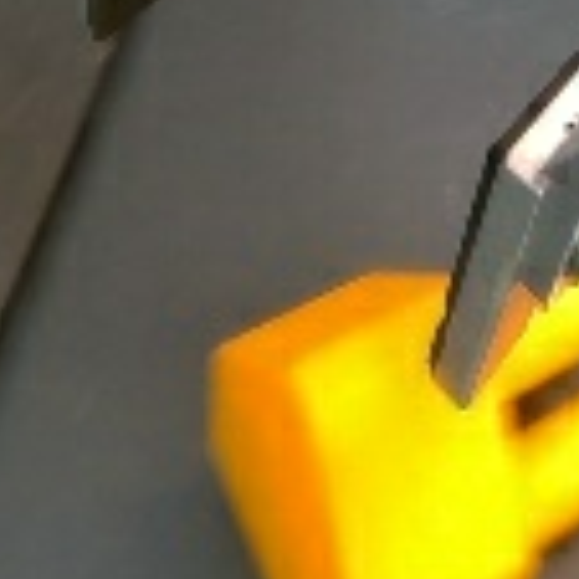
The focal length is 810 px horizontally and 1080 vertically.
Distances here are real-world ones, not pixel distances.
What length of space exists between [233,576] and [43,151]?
0.114 m

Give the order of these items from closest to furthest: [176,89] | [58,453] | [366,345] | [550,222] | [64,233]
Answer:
1. [550,222]
2. [366,345]
3. [58,453]
4. [64,233]
5. [176,89]

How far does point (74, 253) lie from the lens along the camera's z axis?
23.8 centimetres

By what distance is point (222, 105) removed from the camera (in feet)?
0.879

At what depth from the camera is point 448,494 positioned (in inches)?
5.95

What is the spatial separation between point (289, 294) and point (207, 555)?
0.064 meters

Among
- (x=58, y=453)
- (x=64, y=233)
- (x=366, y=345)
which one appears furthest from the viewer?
(x=64, y=233)

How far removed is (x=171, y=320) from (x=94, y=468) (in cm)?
4.0

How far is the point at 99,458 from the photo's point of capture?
0.206 m

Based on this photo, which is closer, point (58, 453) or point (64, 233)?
point (58, 453)

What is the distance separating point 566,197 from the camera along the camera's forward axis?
110mm

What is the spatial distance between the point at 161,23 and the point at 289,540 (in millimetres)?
173

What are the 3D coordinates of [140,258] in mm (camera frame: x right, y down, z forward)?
(-44, -7, 237)

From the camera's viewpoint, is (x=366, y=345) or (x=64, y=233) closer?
(x=366, y=345)

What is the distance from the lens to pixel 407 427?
147mm

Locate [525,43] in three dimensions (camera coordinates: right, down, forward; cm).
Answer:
(8.0, -6.3, 28.2)

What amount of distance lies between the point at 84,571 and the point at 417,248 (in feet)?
0.383

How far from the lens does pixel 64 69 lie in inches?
9.96

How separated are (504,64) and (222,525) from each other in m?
0.156

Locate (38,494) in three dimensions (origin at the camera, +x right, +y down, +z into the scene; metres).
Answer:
(-0.065, 0.040, 0.201)

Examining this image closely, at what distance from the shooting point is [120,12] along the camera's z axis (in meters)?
0.169

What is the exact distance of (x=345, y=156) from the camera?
257mm

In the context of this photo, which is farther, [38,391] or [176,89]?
[176,89]
